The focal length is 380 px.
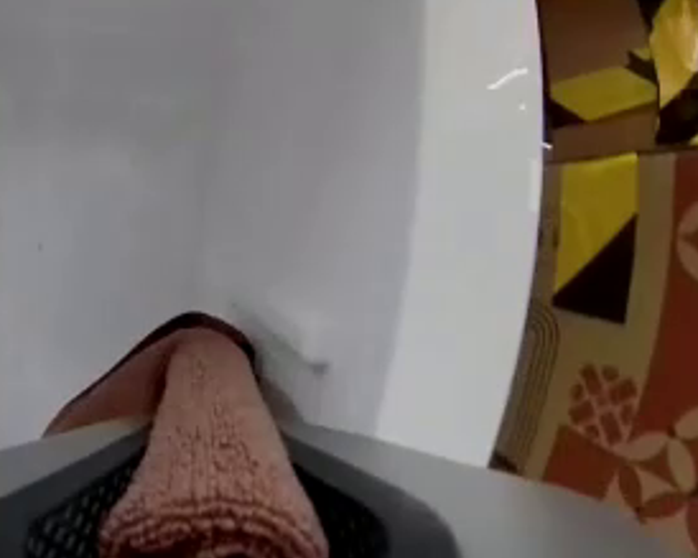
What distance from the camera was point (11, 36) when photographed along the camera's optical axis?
0.129 metres

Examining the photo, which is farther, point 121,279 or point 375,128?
point 121,279

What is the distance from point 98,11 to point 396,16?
168mm

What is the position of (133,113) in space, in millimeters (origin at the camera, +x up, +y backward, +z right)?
(93, -179, -117)

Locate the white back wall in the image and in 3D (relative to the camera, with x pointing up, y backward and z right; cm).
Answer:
[34,67], at (11.7, -14.3, -16.9)

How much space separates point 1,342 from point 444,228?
0.777ft

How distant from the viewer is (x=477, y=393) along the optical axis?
93 mm

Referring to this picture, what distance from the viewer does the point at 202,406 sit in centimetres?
8.8

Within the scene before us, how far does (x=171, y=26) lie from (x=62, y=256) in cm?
14.6

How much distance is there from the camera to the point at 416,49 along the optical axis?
0.241 ft

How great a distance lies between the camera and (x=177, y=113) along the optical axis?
0.190m

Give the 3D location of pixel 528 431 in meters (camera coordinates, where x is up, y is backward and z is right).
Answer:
(-0.096, -0.249, 0.116)

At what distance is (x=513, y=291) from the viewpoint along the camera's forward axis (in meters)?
0.091

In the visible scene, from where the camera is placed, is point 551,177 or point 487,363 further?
point 551,177

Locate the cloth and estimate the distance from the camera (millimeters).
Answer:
(212, 442), 74 millimeters

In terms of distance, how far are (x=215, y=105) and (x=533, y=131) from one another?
0.177 meters

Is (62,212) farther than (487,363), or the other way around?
(62,212)

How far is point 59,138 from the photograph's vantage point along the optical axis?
0.528ft

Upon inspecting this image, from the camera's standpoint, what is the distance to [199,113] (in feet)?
0.644
